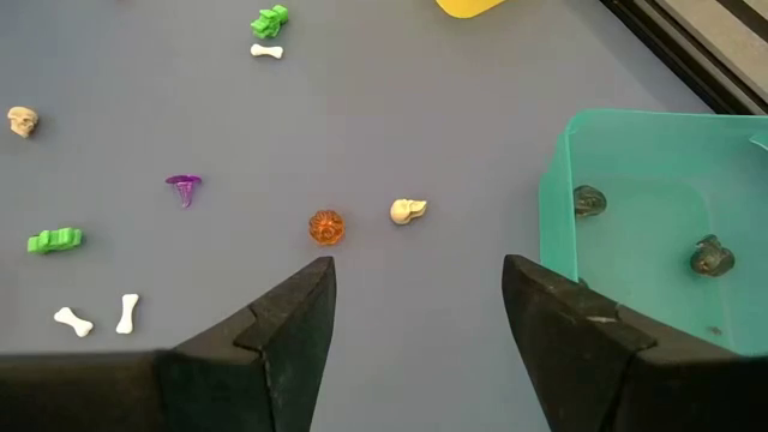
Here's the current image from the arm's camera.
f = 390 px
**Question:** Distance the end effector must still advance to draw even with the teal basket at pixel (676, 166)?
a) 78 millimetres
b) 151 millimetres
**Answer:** b

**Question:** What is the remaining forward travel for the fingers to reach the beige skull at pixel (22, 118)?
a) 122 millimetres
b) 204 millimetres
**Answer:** b

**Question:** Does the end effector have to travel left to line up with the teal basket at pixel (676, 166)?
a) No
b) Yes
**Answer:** a

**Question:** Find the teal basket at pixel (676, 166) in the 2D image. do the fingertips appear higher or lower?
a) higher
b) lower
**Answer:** b

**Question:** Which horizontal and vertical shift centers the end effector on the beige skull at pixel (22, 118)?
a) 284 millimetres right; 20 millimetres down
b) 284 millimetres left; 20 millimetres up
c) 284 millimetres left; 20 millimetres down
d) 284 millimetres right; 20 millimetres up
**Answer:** b

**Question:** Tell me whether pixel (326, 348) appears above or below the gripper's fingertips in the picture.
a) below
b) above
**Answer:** a

